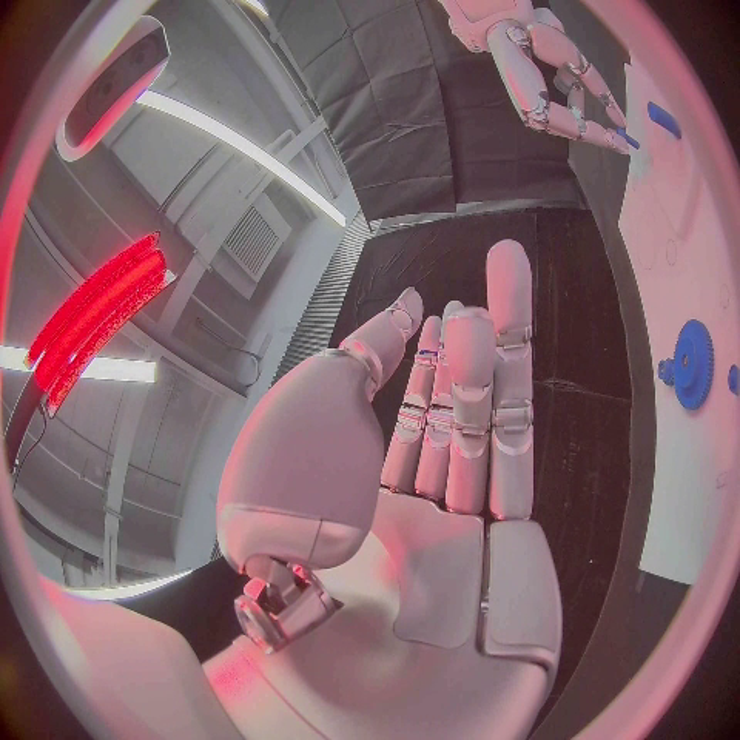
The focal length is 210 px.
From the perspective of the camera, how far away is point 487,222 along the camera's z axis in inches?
36.63

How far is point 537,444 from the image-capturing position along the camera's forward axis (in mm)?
581

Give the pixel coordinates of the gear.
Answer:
(689, 363)

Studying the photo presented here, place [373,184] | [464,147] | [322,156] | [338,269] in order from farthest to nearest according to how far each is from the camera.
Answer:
1. [322,156]
2. [338,269]
3. [373,184]
4. [464,147]

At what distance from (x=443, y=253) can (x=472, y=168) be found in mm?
441

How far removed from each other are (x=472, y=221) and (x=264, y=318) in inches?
78.15

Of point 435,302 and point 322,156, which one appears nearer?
point 435,302

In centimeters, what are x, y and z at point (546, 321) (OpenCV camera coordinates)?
(70.5, -16.5, 67.3)

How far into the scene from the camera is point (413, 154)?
2.850ft

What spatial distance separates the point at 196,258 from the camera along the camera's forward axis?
127.9cm

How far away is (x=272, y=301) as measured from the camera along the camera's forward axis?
2.005 metres

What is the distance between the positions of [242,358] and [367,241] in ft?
5.043

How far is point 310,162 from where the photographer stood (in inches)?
82.14

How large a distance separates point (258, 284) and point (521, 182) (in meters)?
2.278

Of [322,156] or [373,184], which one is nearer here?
[373,184]

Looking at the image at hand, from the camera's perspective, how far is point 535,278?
2.379ft

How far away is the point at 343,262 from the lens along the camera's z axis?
1424mm

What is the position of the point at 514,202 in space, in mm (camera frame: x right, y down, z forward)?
(797, -769, 883)
